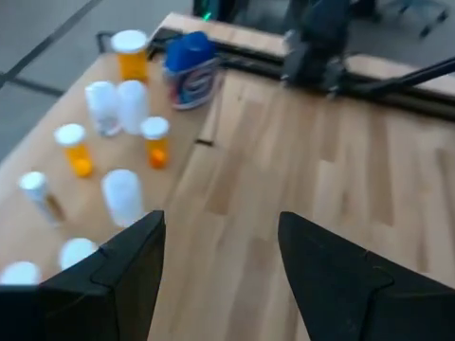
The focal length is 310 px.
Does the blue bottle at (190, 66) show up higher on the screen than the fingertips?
yes
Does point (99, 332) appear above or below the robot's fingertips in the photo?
below
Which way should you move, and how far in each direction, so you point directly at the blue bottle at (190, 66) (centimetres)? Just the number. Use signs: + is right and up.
-2.3, +5.0
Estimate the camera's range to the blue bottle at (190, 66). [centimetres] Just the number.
36.2
